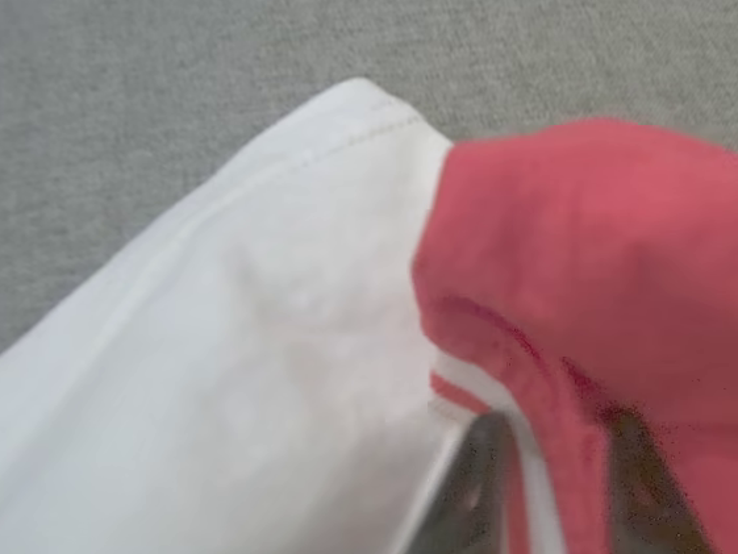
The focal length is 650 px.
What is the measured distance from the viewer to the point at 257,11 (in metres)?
0.164

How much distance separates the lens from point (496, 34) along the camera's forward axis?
0.153 meters

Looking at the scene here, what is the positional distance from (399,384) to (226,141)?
0.069 metres

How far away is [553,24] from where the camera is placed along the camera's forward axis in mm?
154

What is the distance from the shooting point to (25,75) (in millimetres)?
160

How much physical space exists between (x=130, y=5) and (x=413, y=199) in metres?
0.088

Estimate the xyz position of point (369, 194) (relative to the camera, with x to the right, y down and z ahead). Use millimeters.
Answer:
(1, -14, 120)

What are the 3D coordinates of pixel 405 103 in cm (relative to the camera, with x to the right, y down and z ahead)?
(0.8, -3.4, 13.4)

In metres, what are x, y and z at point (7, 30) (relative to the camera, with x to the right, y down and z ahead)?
(-0.074, -0.051, 0.168)

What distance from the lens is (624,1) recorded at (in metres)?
0.156

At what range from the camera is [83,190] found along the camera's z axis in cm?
14.3

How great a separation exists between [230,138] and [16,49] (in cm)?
5.3

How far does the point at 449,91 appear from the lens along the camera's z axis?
0.146 meters

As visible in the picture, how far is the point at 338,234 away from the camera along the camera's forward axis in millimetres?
115

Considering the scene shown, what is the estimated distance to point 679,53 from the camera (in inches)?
5.75
